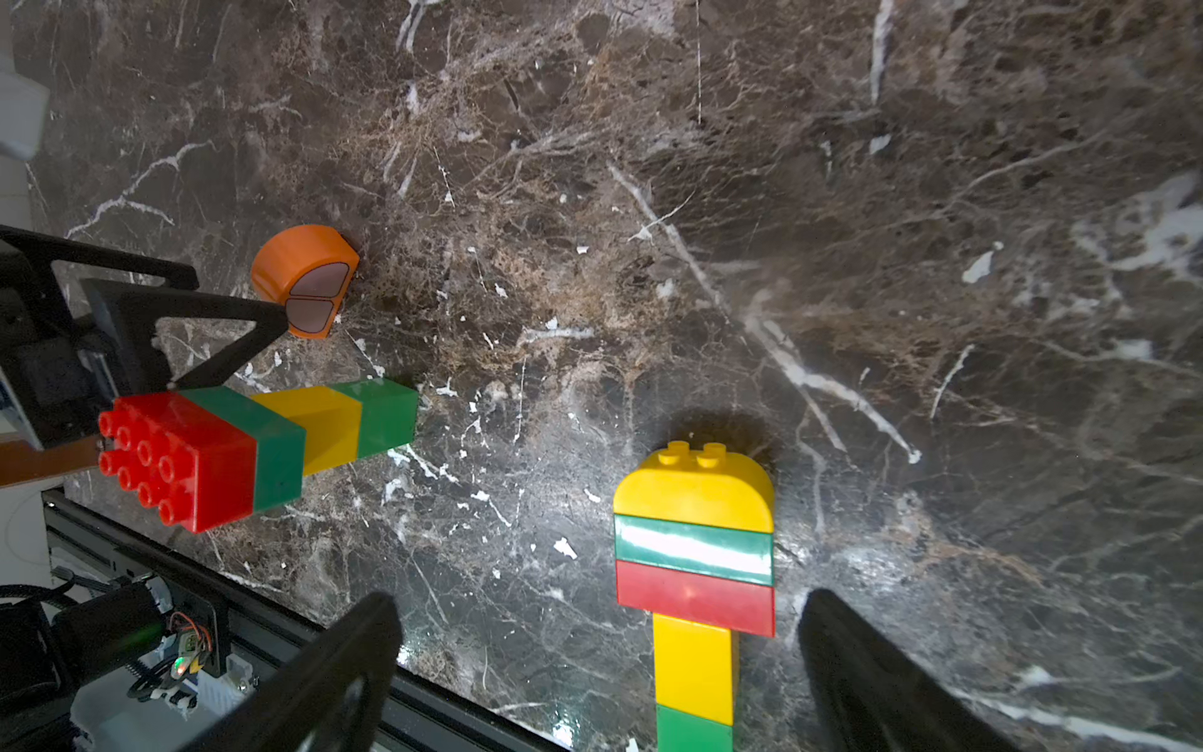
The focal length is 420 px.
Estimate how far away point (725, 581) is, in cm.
16.3
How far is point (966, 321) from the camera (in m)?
0.151
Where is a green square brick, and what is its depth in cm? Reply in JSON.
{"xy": [277, 434], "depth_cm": 17.8}
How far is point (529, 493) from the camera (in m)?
0.236
